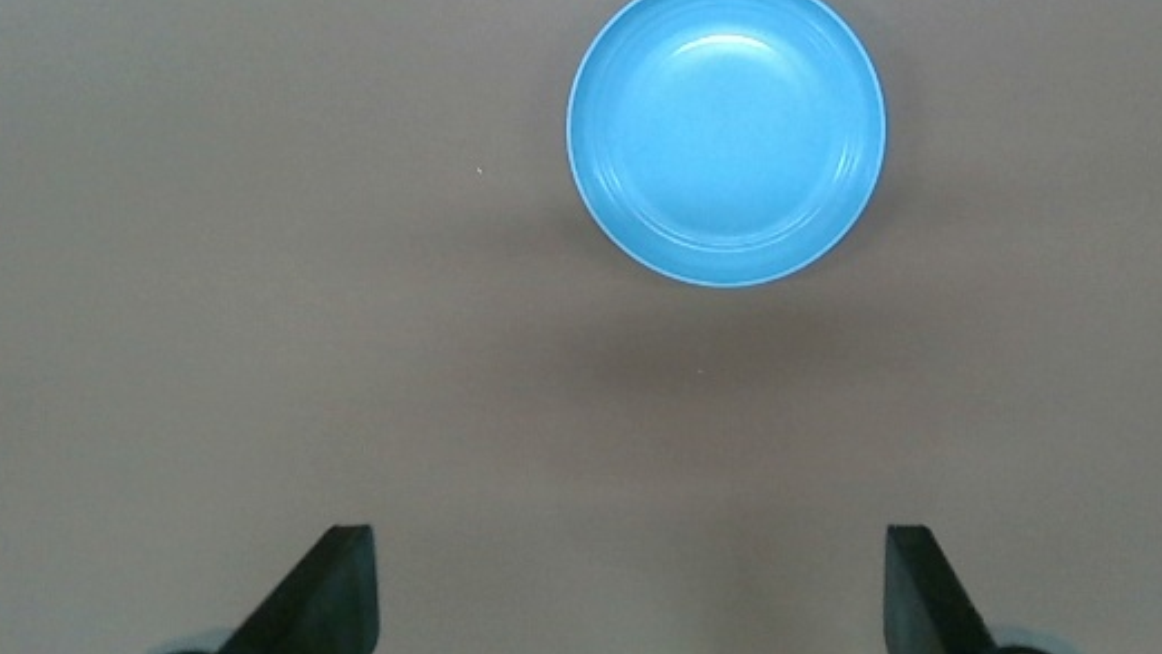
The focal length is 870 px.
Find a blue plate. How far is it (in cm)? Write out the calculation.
Position in the image: (728, 101)
Edges: (569, 128), (884, 128)
Span in the image = 884 - 569 = 315 px
True span ≈ 19.6 cm
Depth = focal length · true span / span in the image = 870 · 19.6 / 315 = 54.1 cm
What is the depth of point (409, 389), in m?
0.609
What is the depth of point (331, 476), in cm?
62.5
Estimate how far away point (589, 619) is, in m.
0.644
